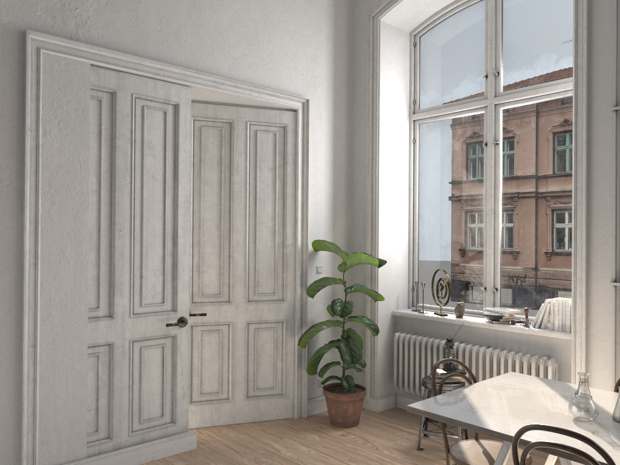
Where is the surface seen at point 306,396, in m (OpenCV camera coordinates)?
(-0.04, 1.46, 4.92)

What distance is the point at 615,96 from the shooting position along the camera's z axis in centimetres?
355

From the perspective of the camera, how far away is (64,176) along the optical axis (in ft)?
11.6

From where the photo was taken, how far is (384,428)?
15.2ft

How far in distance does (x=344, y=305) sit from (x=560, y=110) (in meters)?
2.40

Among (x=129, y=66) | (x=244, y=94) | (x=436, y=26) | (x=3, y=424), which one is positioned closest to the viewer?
(x=3, y=424)

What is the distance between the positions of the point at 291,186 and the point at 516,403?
2.77m

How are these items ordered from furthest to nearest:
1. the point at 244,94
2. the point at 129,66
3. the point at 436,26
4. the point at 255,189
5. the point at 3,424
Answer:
the point at 436,26 > the point at 255,189 > the point at 244,94 > the point at 129,66 > the point at 3,424

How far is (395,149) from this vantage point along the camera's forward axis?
5276 mm

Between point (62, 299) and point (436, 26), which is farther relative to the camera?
point (436, 26)

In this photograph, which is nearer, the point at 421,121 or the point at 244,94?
the point at 244,94

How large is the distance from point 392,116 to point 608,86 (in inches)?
79.9

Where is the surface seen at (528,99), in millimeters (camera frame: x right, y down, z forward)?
(1849, -1162, 4537)

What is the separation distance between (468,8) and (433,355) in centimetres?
321

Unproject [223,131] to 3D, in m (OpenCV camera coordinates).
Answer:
(-0.76, -0.93, 4.70)

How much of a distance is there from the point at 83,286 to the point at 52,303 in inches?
8.8

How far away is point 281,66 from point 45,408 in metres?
3.28

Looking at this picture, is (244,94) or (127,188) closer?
(127,188)

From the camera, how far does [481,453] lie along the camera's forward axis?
298 centimetres

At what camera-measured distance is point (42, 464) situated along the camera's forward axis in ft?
11.3

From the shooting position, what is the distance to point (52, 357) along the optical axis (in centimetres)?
350

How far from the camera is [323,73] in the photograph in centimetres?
512

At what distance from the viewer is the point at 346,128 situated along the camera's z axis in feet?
17.5
